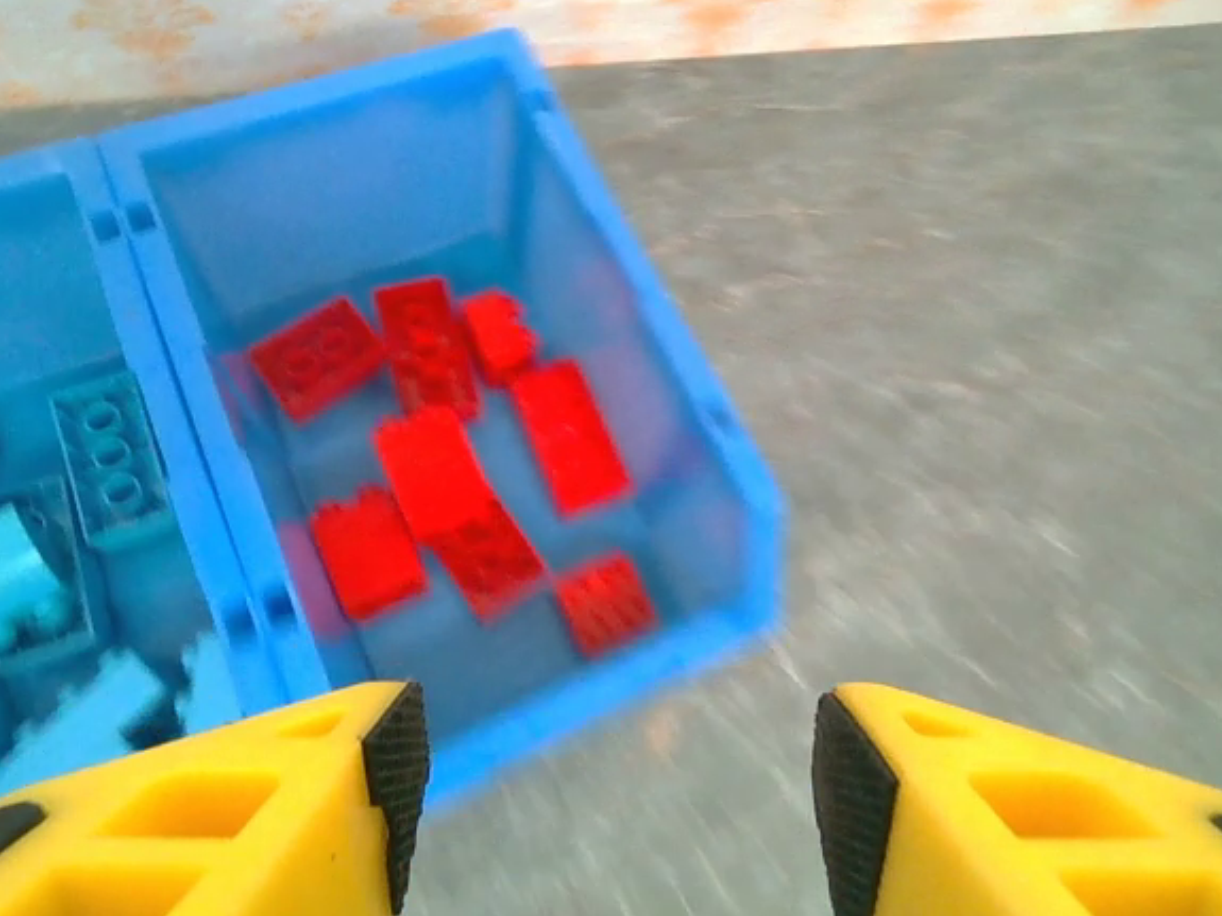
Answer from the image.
(1) Checking: how far is the red lego @ <326, 355> from my camera right now in centimeters?
Solution: Depth: 35.0 cm.
(2) Tell me the width of the red lego @ <326, 355> in the real world. [centimeters]
Solution: Approximately 4.9 cm.
(3) Give your best guess for how wide the blue bin @ <277, 202> is. [centimeters]
Solution: Probably around 15.1 cm.
